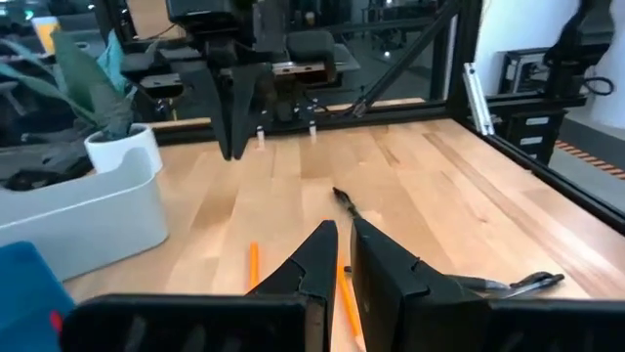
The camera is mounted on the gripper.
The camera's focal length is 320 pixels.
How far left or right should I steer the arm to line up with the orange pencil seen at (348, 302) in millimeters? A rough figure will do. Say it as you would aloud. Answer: Right by eighteen millimetres
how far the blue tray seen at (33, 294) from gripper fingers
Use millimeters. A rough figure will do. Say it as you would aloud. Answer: Three hundred thirty-one millimetres
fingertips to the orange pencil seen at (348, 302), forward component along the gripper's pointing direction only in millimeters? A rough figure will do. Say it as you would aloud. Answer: One hundred twenty-five millimetres
